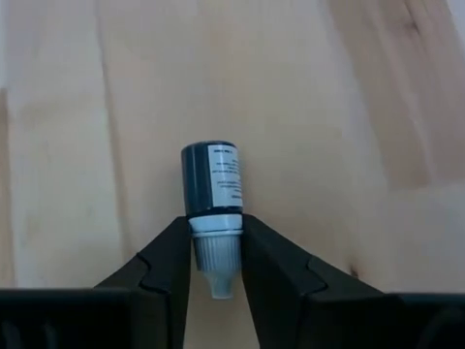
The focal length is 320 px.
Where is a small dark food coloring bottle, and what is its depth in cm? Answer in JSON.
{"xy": [211, 174], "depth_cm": 9.3}
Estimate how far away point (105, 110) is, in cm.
11.7
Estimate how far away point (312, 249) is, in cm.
10.2
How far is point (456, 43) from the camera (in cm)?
10.5
